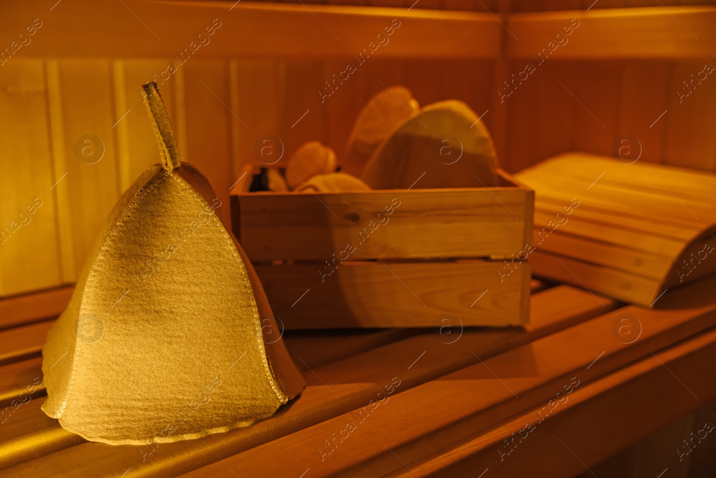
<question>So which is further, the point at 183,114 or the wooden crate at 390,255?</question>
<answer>The point at 183,114.</answer>
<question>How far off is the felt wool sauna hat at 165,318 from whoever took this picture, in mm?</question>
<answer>940 millimeters.</answer>
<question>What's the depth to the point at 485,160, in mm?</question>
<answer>1173 millimeters.</answer>
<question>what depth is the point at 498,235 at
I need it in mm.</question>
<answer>1130 millimeters.</answer>
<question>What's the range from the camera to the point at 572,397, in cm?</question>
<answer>104.9 centimeters.</answer>
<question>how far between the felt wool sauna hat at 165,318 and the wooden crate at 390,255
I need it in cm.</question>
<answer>29.2 centimeters.</answer>
